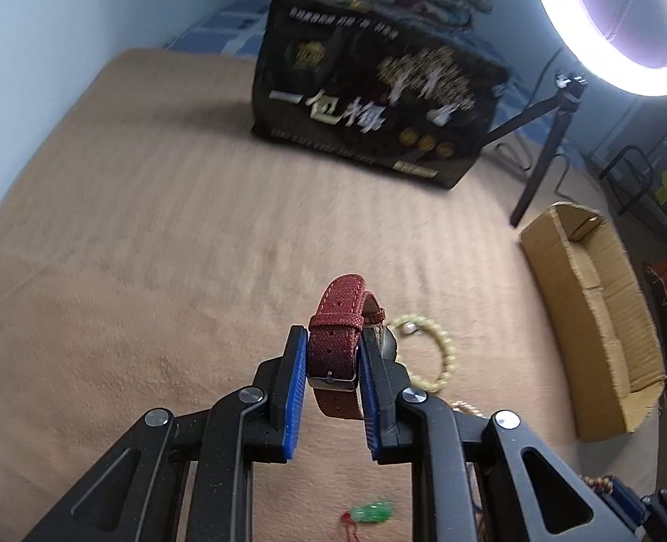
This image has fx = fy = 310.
- distance from camera to the spot at pixel 205,58: 35.9 cm.
- lens-to-spot at pixel 325,445 distance: 17.9 cm.
- closer to viewer the spot at pixel 353,521 vs the spot at pixel 399,32: The spot at pixel 353,521.
- Distance (the spot at pixel 376,415, the spot at pixel 215,422): 4.2 cm.
